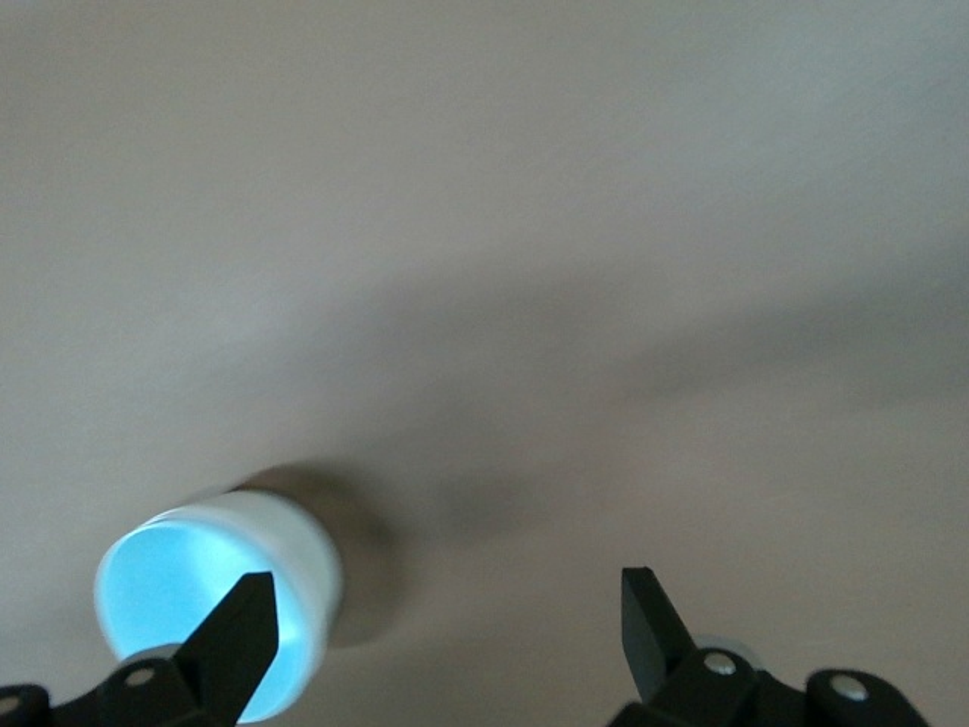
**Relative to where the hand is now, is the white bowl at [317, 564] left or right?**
left

